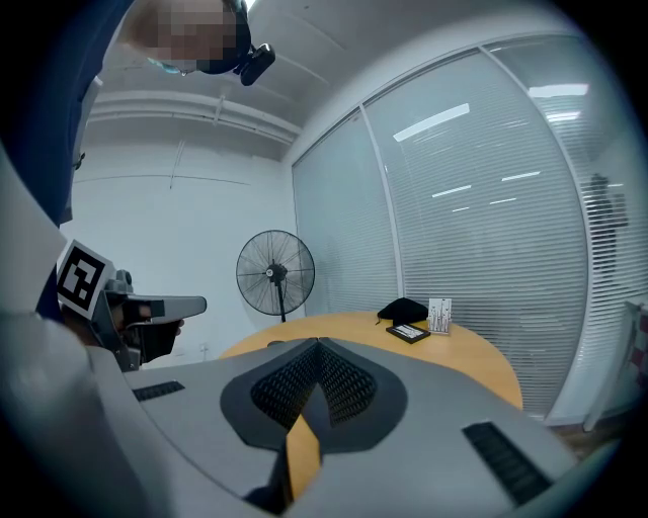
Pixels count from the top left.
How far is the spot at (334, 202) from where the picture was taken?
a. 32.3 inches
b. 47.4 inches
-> b
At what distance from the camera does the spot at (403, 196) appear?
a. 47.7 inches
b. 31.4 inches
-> b
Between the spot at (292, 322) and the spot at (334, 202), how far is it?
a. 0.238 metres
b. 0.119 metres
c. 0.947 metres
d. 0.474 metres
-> c
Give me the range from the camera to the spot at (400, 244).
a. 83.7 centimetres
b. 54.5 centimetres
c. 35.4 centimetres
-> a
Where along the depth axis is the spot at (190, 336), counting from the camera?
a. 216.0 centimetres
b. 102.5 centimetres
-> b
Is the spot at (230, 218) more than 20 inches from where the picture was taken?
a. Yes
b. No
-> a
